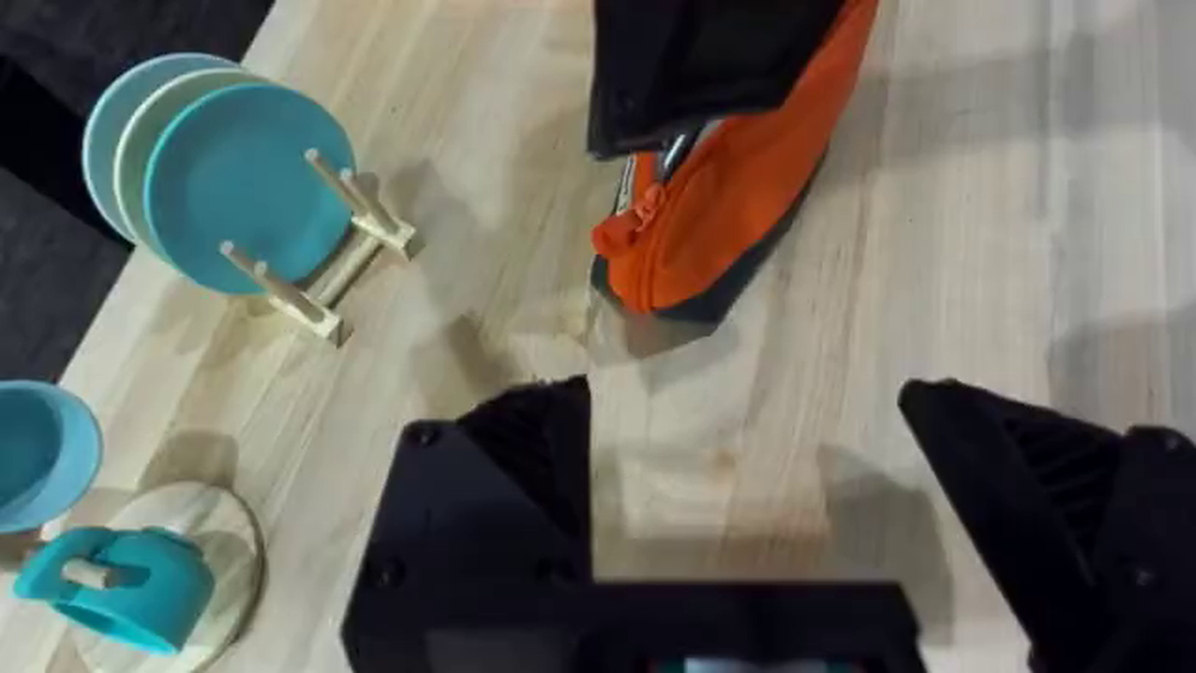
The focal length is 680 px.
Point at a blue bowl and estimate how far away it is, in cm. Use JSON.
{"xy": [51, 445], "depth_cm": 28.1}
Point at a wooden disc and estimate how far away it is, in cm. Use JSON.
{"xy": [189, 507], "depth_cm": 36.2}
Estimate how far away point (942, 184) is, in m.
0.383
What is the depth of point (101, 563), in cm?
26.6
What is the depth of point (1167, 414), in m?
0.320
